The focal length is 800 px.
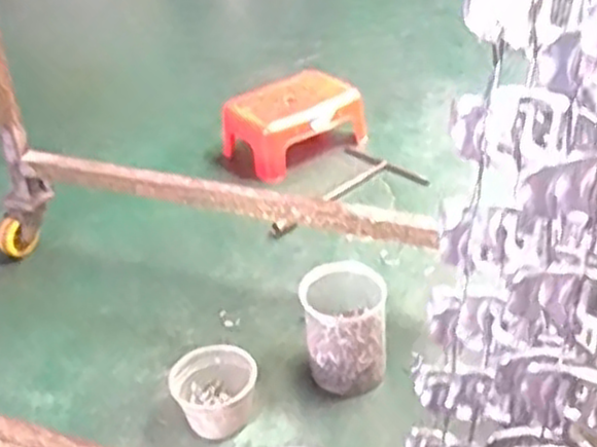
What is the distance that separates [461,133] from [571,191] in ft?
0.228

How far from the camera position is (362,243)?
1.326 metres

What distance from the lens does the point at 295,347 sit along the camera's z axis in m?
1.119

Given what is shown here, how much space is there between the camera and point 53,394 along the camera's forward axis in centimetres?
107.4

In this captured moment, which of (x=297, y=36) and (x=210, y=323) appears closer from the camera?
(x=210, y=323)

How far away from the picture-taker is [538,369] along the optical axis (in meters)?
0.359

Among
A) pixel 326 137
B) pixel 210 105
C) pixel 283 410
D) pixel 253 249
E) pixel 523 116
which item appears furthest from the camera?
pixel 210 105

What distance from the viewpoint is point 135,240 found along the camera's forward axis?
1.362 m

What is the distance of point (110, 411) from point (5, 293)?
362mm

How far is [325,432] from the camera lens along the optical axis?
996 mm

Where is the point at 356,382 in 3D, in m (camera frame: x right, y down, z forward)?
(0.074, 0.203, 1.025)

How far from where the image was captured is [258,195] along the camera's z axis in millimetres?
1142

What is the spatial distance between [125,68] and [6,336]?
2.605 feet

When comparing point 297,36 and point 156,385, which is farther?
point 297,36

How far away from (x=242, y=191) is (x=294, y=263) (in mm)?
199

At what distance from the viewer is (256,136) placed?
4.934 ft

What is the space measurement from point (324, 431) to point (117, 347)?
1.061 ft

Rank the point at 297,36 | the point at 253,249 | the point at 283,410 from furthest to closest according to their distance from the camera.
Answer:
the point at 297,36, the point at 253,249, the point at 283,410

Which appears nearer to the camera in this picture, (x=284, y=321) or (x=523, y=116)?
(x=523, y=116)

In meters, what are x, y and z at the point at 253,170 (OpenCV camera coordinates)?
(-0.087, -0.104, 1.561)

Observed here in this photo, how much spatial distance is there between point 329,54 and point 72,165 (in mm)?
945

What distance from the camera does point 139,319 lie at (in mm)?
1172

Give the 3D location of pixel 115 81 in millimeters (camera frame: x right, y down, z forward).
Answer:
(-402, -313, 1774)
